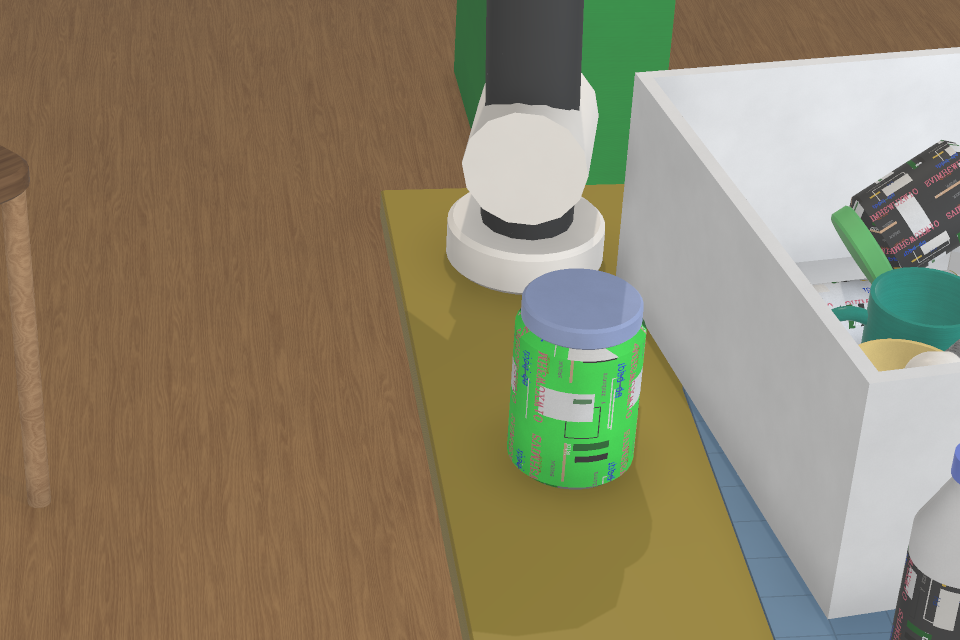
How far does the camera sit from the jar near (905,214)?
Close to 1.41 meters.

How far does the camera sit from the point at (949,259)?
Close to 1.53 meters.

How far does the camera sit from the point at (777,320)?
Close to 1.26 meters.

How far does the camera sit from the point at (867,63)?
Close to 1.50 meters.

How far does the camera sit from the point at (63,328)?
Close to 2.85 meters.

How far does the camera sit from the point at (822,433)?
Close to 1.21 meters.

